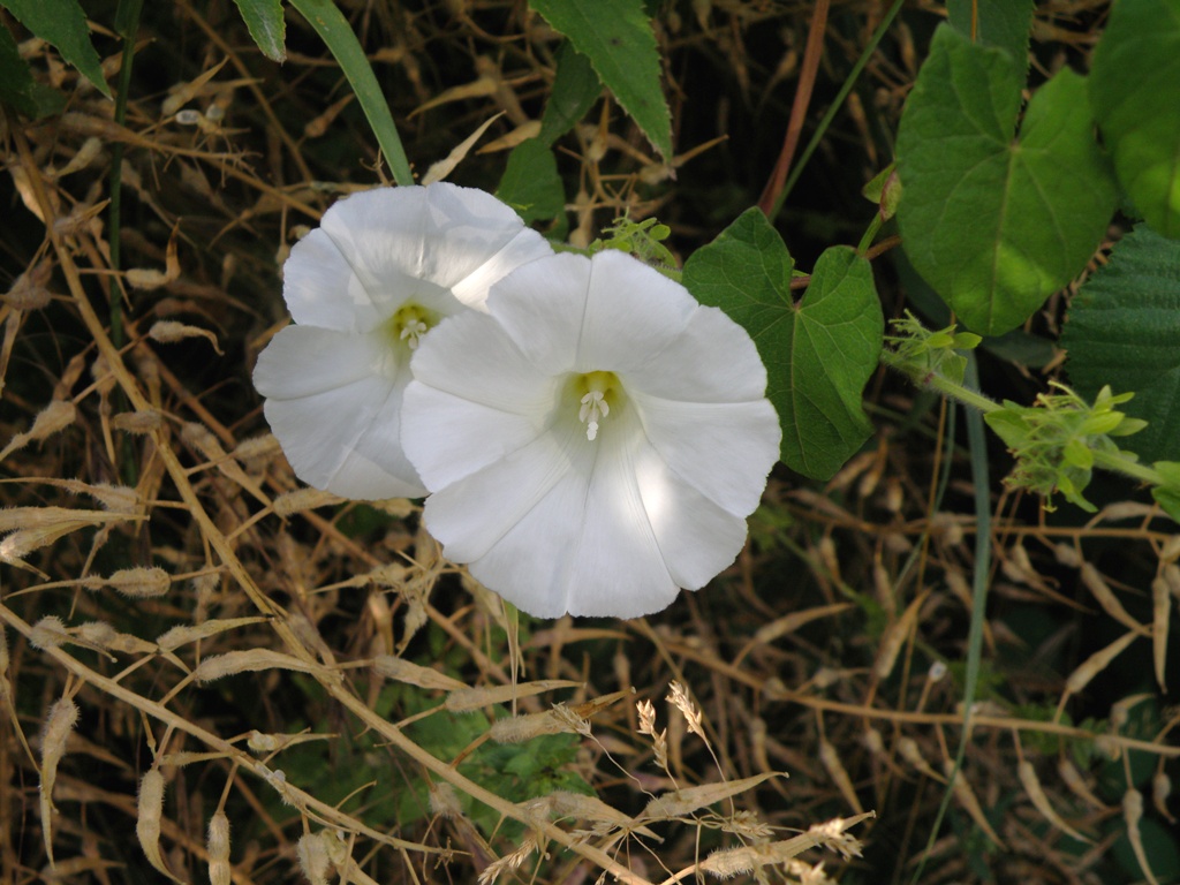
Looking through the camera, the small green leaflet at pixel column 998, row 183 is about 23.1 cm away.
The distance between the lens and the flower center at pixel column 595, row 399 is 25.9 cm.
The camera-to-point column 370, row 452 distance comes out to 25.9 cm.
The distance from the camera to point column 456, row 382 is 23.7 cm.
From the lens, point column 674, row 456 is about 25.0 cm away.
